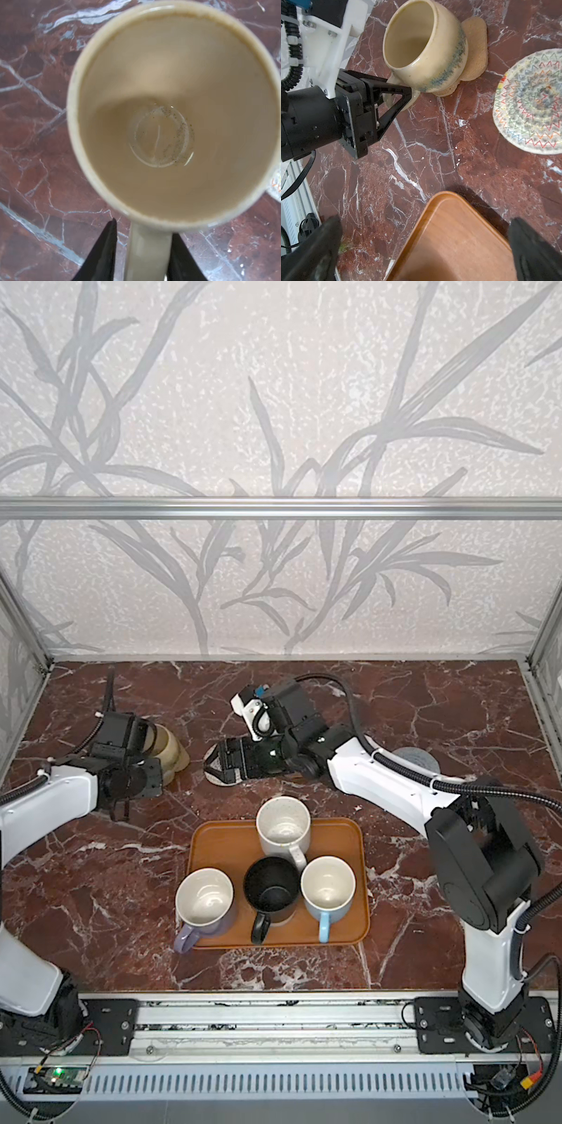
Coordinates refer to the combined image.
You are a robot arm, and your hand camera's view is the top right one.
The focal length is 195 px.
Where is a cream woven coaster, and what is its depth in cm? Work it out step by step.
Pixel: (552, 102)
Endpoints: (549, 154), (556, 48)
Span in the image = √((556 - 549)² + (154 - 48)²) = 106 px
True span ≈ 10.5 cm
Depth = focal length × true span / span in the image = 195 × 10.5 / 106 = 19.3 cm
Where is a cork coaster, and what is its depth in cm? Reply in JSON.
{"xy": [477, 40], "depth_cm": 27.0}
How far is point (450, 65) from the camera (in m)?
0.23
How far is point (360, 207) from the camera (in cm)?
36.0
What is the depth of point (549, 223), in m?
0.19
